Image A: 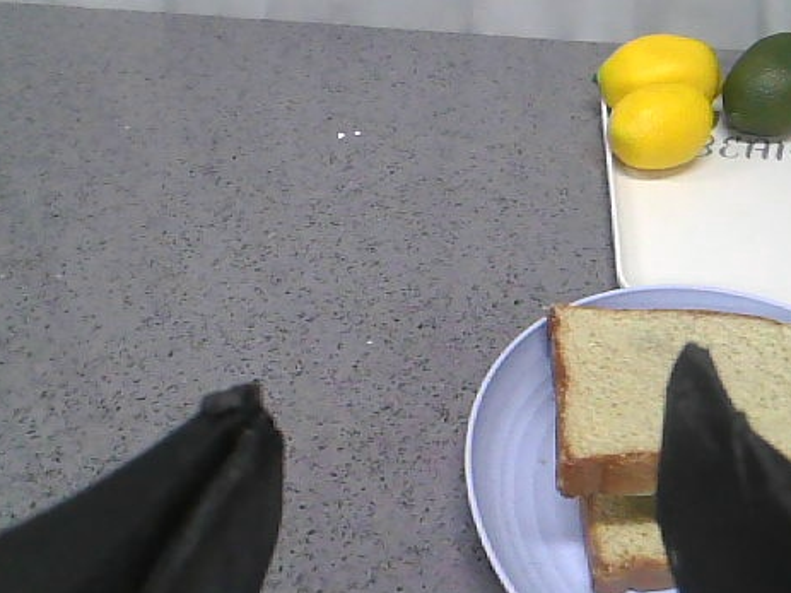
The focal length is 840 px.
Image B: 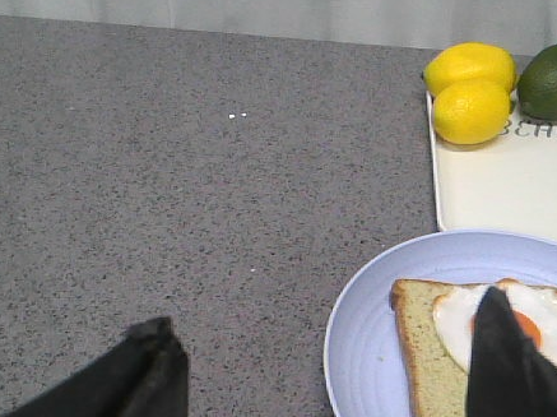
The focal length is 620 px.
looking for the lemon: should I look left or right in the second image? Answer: right
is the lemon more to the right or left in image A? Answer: right
